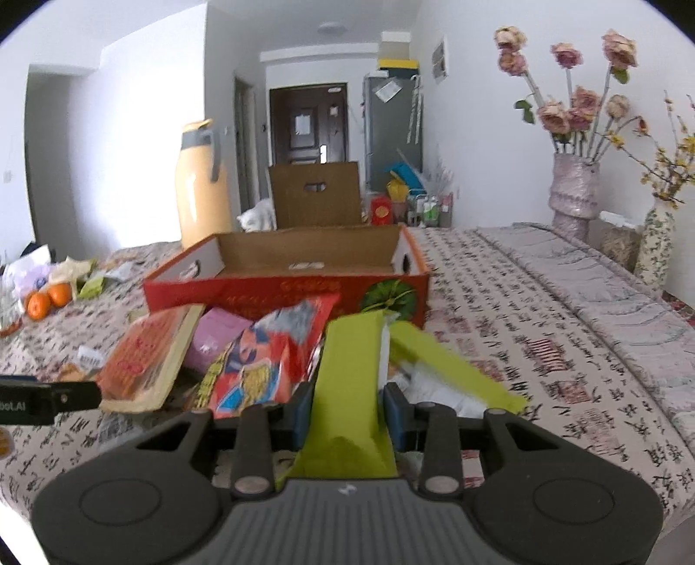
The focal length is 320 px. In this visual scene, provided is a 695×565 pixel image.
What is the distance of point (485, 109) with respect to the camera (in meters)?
1.271

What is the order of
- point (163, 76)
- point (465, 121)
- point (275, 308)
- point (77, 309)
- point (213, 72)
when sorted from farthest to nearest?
point (213, 72) → point (163, 76) → point (465, 121) → point (77, 309) → point (275, 308)

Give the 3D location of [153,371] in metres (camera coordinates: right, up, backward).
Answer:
(-0.148, -0.044, -0.210)

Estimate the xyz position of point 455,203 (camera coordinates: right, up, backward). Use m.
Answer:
(0.699, 0.724, -1.952)

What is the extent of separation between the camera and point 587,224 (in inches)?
23.80

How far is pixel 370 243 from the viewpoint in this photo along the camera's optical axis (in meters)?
0.512

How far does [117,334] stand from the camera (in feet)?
1.153

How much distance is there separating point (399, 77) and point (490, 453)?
11.258 feet

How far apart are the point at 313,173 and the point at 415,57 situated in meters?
2.641

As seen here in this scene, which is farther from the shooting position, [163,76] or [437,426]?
[163,76]

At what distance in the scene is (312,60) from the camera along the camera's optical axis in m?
3.650

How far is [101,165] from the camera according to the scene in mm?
2341

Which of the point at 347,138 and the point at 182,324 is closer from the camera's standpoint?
the point at 182,324

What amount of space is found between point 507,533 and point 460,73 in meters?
2.199

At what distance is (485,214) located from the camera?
4.882ft

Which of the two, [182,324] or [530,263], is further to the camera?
[530,263]

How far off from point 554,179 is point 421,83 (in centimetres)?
265.5

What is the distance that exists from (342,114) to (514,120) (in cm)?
387.6

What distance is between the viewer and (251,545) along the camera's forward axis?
0.039m

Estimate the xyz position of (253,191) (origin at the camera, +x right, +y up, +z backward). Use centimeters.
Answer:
(-114.7, 145.7, -355.8)

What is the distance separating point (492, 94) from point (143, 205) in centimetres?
305.7

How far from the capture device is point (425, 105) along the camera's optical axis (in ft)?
8.205

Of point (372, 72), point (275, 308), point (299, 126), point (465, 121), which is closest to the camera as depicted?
point (275, 308)
